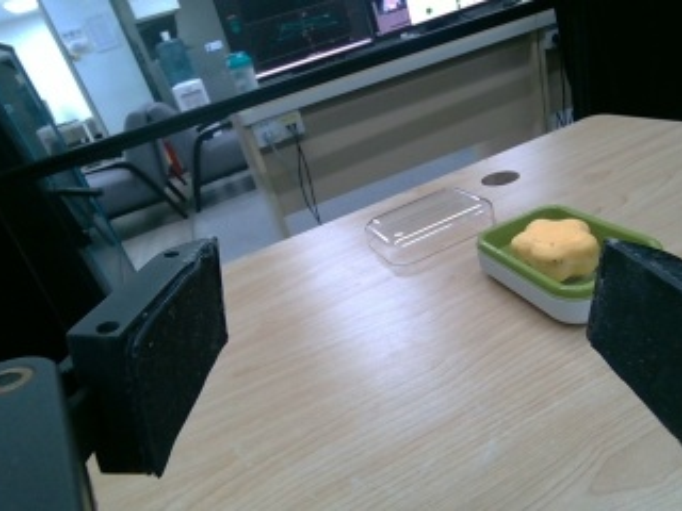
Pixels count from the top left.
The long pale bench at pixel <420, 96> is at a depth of 1.63 metres.
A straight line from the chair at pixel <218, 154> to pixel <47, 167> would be 2.23 metres long.
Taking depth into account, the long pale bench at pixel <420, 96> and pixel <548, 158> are 1.09 metres apart.
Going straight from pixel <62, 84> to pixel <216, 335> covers 4.38 metres.
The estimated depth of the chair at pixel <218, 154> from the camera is 3.25 metres.
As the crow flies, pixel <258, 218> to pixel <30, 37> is 2.39 metres.
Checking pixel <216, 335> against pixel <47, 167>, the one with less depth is pixel <216, 335>.
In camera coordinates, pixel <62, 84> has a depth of 3.67 metres.
